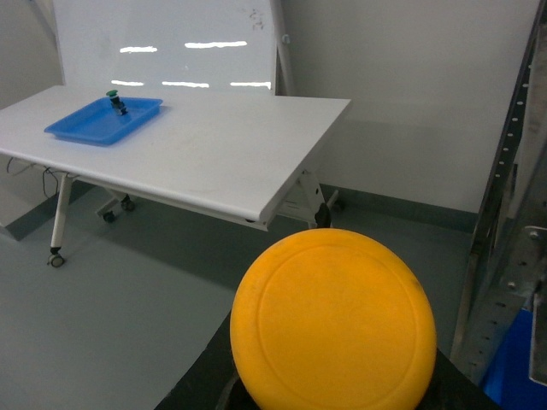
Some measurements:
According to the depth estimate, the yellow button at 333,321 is 2.6 inches from the camera.
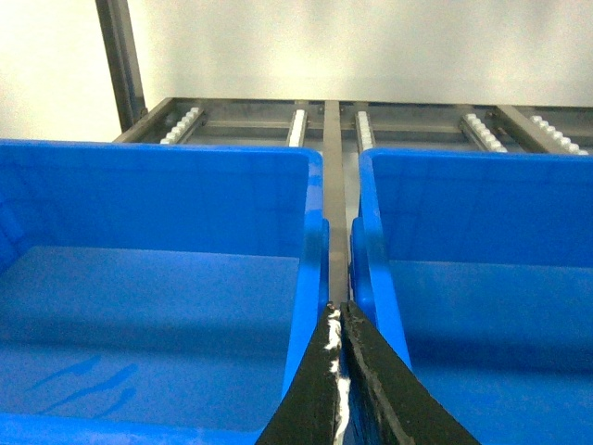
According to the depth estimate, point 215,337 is 16.2 inches from the camera.
